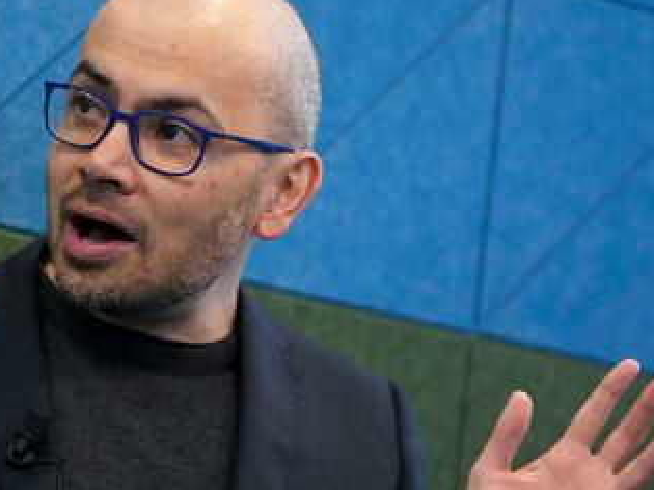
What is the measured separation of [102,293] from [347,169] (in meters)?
0.74

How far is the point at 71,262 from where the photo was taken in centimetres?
212

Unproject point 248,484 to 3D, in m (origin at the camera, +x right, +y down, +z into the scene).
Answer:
(-0.11, 0.33, 2.15)

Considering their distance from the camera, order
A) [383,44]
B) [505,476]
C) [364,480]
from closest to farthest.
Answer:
[505,476] < [364,480] < [383,44]

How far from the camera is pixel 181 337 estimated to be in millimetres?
2274

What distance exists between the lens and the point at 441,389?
284 cm

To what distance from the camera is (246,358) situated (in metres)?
2.28

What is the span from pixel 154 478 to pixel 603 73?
4.37 feet

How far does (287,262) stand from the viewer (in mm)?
2687

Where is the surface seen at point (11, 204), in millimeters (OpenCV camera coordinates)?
(-508, -65, 2469)

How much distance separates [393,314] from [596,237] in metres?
0.47

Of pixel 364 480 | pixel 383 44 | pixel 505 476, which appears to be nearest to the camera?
pixel 505 476

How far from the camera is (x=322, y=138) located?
2.71 metres

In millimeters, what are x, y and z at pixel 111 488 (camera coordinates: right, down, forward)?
(-294, 333, 2101)

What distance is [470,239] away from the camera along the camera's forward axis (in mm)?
2870

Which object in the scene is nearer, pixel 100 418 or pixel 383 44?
pixel 100 418

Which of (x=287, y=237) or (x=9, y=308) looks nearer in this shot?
(x=9, y=308)

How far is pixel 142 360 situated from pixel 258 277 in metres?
0.49

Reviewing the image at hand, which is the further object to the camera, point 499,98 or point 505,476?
point 499,98

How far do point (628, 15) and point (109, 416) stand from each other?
142 centimetres

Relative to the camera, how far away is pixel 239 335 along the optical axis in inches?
91.7

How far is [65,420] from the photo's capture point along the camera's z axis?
6.95 feet

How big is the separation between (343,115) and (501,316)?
1.63 feet
